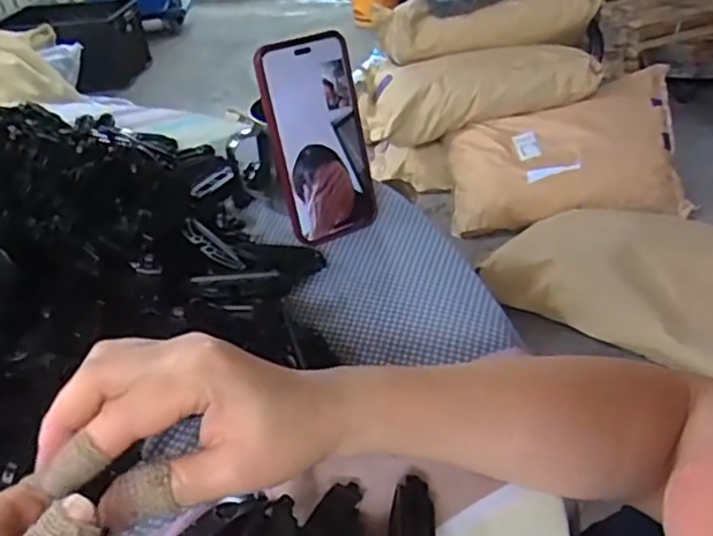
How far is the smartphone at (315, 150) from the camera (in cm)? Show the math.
Edges: (297, 37), (336, 238)
Physical size across the view: about 16.2 cm
Apparent size = sqrt((336 - 297)^2 + (238 - 37)^2) = 205 px
Focal length: about 680 px
Distance = focal length * physical size / apparent size = 680 * 16.2 / 205 = 53.7 cm
